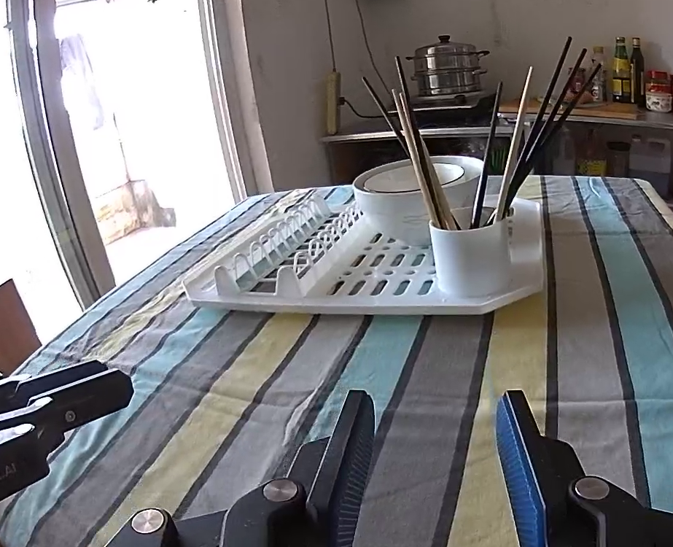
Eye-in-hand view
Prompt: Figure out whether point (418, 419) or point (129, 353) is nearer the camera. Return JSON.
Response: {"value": "point (418, 419)"}

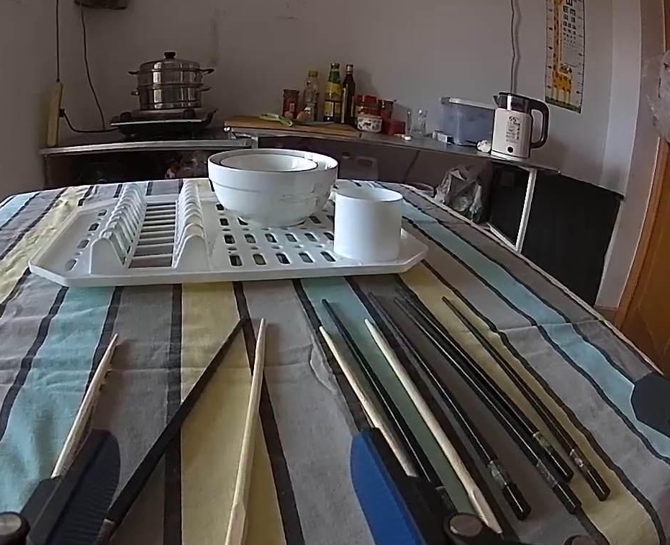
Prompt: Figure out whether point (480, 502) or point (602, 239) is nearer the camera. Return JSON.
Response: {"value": "point (480, 502)"}

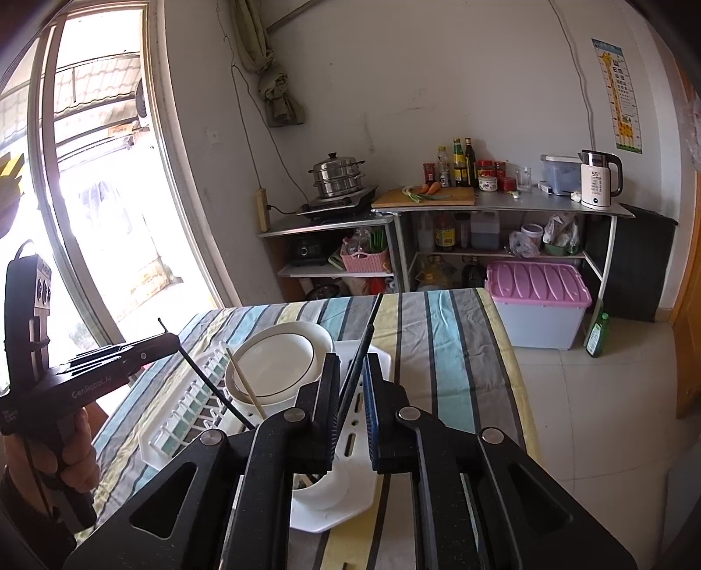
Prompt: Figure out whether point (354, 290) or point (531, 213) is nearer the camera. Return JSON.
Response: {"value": "point (531, 213)"}

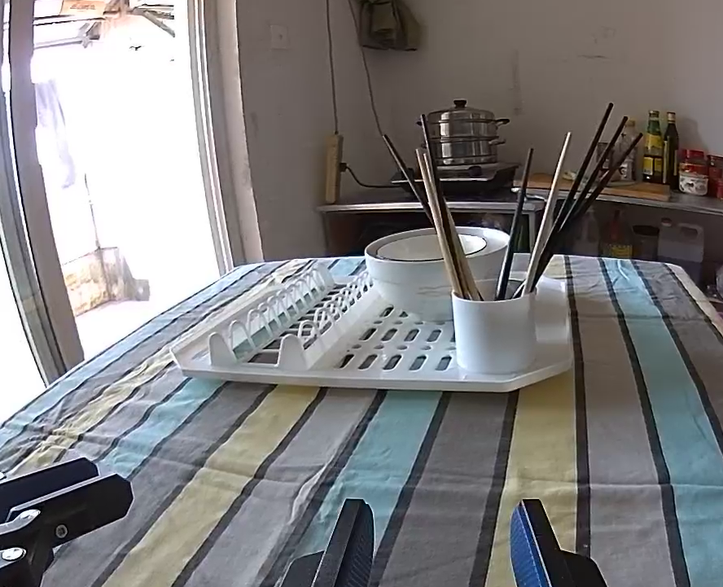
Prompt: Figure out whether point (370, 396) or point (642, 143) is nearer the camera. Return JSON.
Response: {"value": "point (370, 396)"}

